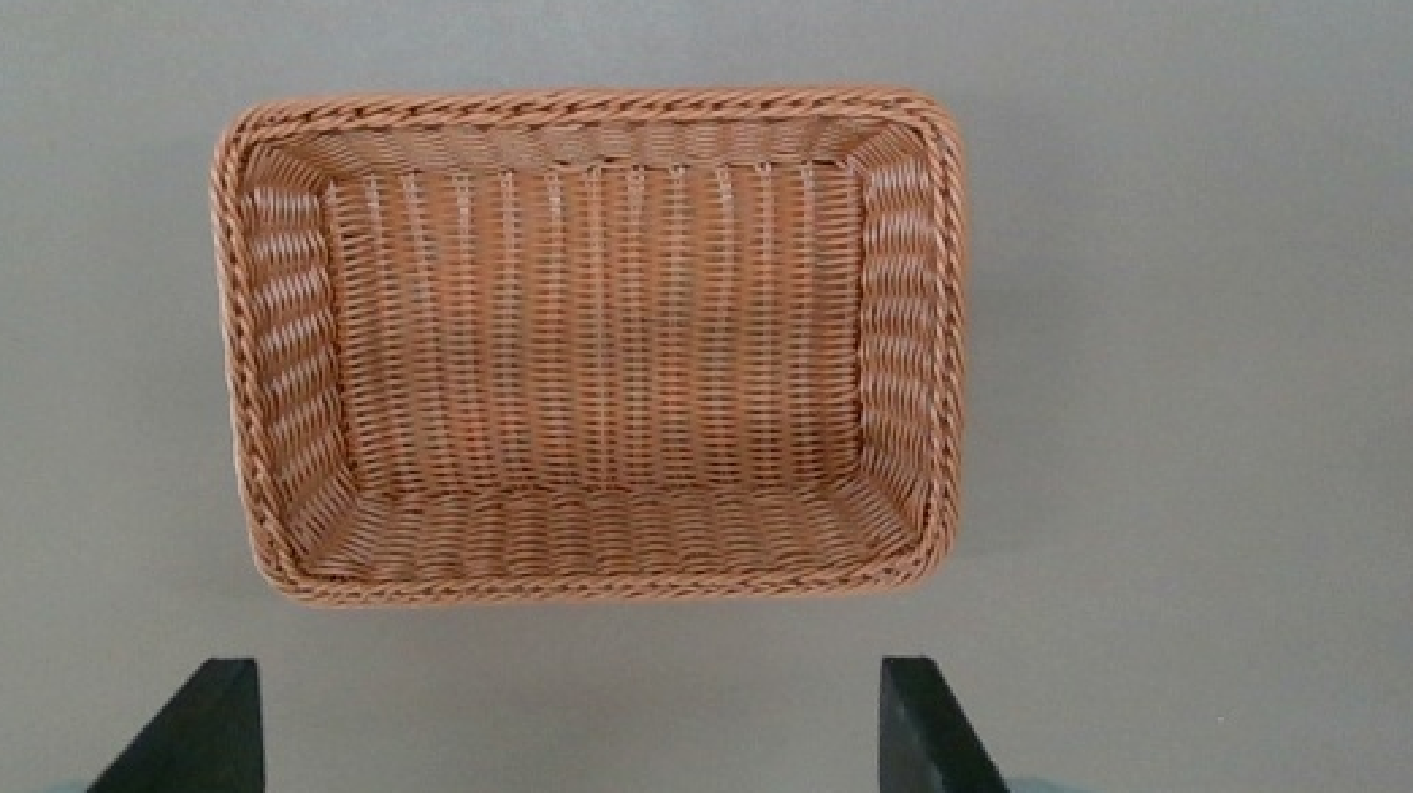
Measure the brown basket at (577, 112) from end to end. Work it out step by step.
True span ≈ 33.9 cm
Edges: (225, 352), (964, 338)
Span in the image = √((964 − 225)² + (352 − 338)²) = 739 px
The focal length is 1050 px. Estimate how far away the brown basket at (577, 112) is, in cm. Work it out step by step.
Depth = focal length × true span ÷ span in the image = 1050 × 33.9 ÷ 739 = 48.2 cm
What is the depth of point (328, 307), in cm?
53.3
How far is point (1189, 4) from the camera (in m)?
0.522
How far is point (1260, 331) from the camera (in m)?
0.548
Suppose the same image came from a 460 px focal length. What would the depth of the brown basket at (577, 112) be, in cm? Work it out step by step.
Depth = focal length × true span ÷ span in the image = 460 × 33.9 ÷ 739 = 21.1 cm
